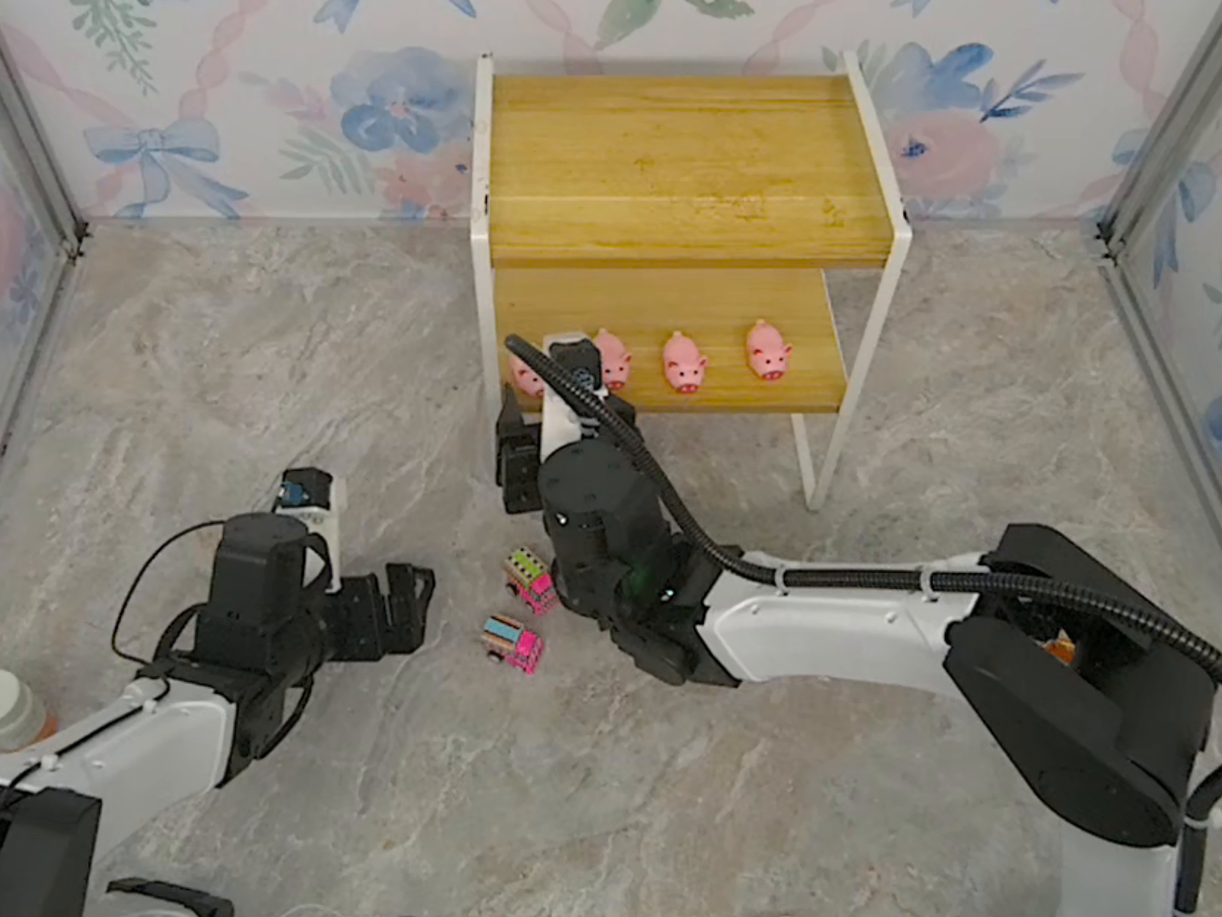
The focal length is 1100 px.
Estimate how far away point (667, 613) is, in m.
0.676
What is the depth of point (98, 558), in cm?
97.5
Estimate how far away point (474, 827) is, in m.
0.837
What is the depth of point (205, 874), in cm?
81.3
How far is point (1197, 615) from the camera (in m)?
0.939
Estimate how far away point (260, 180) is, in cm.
122.1
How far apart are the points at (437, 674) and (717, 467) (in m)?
0.322
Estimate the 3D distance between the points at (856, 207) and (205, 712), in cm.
54.5
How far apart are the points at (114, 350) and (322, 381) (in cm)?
22.3
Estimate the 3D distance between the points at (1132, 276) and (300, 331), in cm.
92.4
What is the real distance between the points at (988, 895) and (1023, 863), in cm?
3.8
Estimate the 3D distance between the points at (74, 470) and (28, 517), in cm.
5.7
